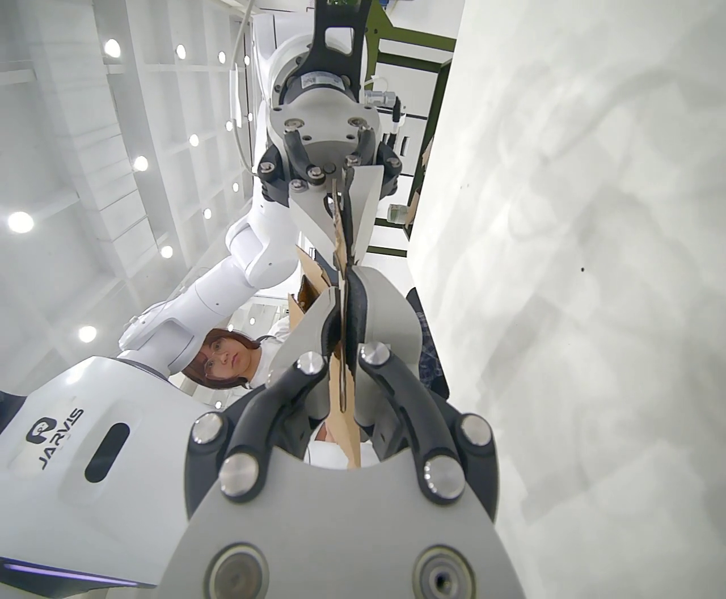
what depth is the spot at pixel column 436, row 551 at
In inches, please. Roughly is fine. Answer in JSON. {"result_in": 2}
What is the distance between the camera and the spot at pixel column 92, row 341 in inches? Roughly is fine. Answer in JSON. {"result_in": 141}
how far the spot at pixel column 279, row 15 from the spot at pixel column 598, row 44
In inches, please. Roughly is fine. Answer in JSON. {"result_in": 10}
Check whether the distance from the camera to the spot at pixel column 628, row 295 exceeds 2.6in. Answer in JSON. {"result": true}
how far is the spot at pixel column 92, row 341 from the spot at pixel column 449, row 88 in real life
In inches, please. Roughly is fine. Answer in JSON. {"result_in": 201}
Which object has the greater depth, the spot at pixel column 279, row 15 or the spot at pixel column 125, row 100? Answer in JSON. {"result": "spot at pixel column 125, row 100"}
